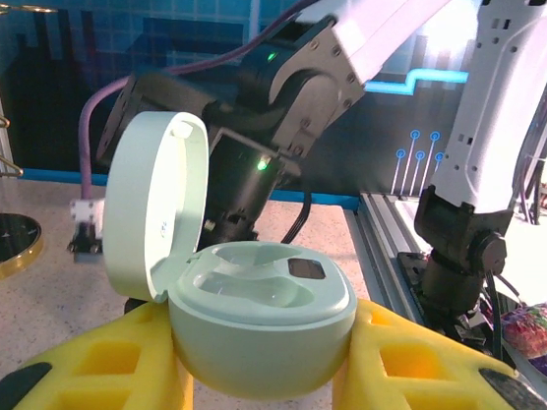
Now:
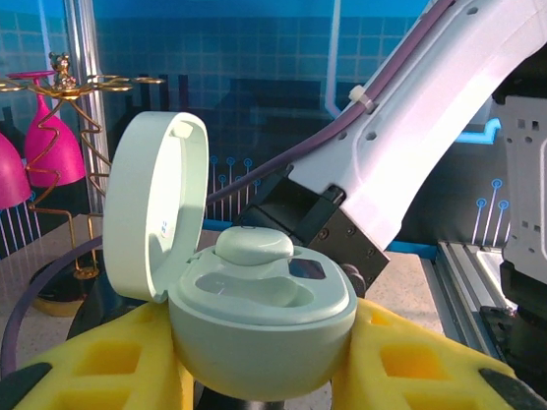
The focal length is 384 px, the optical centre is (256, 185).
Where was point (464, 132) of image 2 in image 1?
[387, 82]
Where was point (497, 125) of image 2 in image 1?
[417, 75]
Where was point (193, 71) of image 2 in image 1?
[98, 7]
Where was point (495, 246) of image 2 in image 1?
[411, 195]
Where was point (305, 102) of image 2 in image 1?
[227, 47]
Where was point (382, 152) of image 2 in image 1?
moved
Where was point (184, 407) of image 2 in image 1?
on the gripper
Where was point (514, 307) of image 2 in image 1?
[427, 251]
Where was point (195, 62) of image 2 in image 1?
out of view
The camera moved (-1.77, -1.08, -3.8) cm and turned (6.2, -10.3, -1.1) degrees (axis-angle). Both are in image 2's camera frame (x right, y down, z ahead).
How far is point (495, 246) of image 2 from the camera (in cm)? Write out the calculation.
In image 1: (411, 195)
Lens distortion: small
Corrected for the turn = (411, 195) rotated by (-6.2, 10.3, 1.1) degrees = (500, 244)
Parallax in x = 500 - 495 = 5 px, too small to triangulate
Estimated depth: about 71.5 cm
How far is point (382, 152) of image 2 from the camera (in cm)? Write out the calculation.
In image 1: it moved, so can't triangulate
Estimated depth: about 19.8 cm
